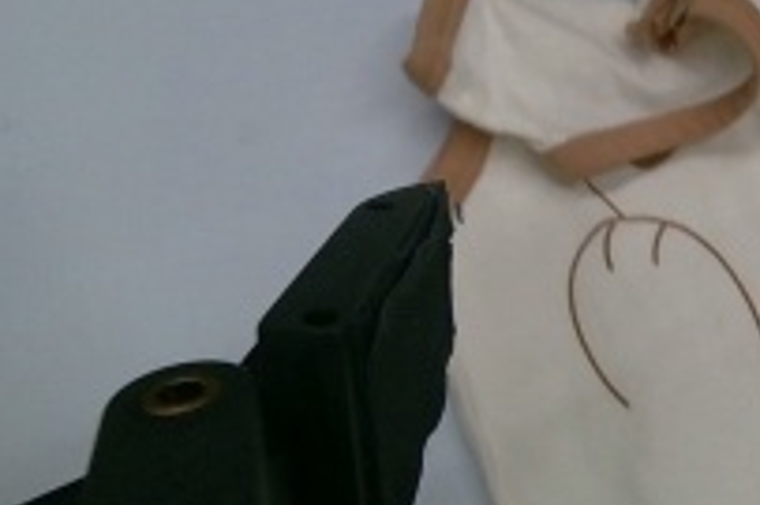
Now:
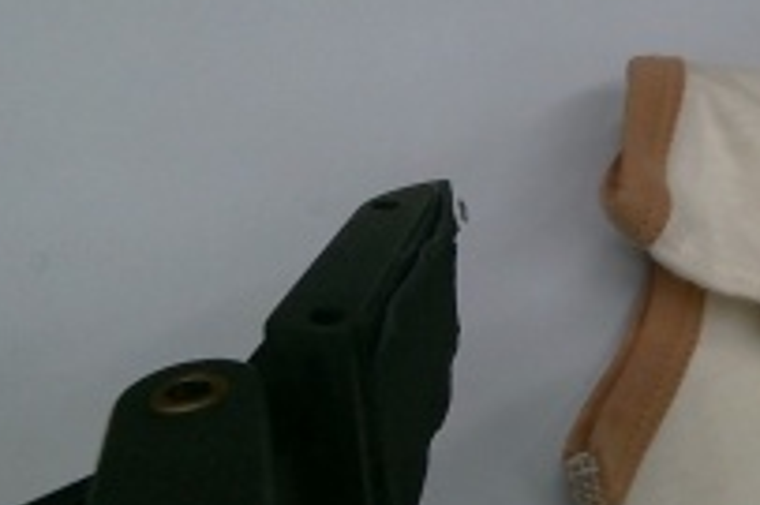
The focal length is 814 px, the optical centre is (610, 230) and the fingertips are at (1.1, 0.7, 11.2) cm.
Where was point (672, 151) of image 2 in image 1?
[458, 37]
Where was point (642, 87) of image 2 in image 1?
out of view
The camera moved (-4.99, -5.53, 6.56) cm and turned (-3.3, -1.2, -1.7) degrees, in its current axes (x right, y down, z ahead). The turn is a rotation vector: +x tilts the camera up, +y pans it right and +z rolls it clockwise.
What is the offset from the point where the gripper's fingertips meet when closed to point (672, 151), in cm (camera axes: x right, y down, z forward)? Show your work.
Match in image 1: (458, 37)
Lens distortion: small
Corrected for the turn = (458, 37) rotated by (3.3, 1.2, 1.7) degrees = (480, -17)
Parallax in x = 480 - 672 = -192 px
Pixels from centre = 480 - 610 = -130 px
Depth = (focal length * move right - pixels from centre * move ahead) / parallax = (814 * (-4.99) - (-130) * 6.56) / (-192) = (-4061.86 - (-852.8)) / (-192) = -3209.06 / (-192) = 16.7 cm
Right of the camera = (x - centre x) * depth / focal length = (672 - 610) * 16.7 / 814 = 1.3 cm
Down from the camera = (y - centre y) * depth / focal length = (151 - 230) * 16.7 / 814 = -1.6 cm
Offset = (right, down, depth) - fingertips = (1.3, -1.6, 16.7) - (1.1, 0.7, 11.2) = (0.2, -2.3, 5.5) cm
Between the fingers? no
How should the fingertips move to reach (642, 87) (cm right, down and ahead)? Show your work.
Match in image 1: out of view, so can't triangulate
Estimated depth ≈ 16.8 cm
Right of the camera = (x - centre x) * depth / focal length = (642 - 610) * 16.8 / 814 = 0.7 cm
Down from the camera = (y - centre y) * depth / focal length = (87 - 230) * 16.8 / 814 = -3.0 cm
Offset = (right, down, depth) - fingertips = (0.7, -3.0, 16.8) - (1.1, 0.7, 11.2) = (-0.4, -3.7, 5.6) cm
Between the fingers? no
